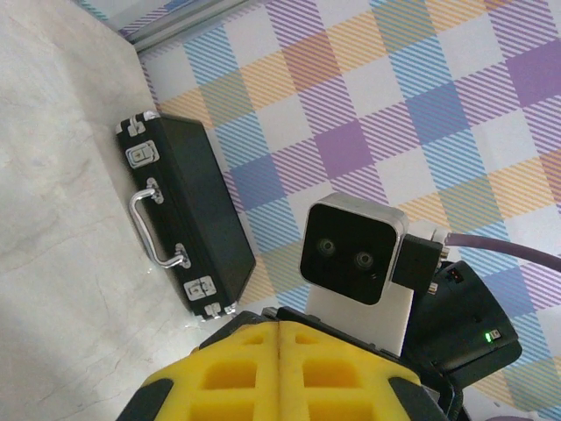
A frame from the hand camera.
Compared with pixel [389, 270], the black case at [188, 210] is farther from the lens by 12.3 inches.
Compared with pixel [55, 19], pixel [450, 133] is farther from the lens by 7.4 inches.
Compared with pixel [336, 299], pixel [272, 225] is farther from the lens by 20.1 inches.
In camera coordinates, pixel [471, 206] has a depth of 24.4 inches.
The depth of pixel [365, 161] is 25.3 inches.
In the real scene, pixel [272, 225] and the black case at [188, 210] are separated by 9.7 inches, point to point.
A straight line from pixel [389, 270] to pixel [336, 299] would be 1.3 inches long.
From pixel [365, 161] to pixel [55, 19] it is 20.3 inches.
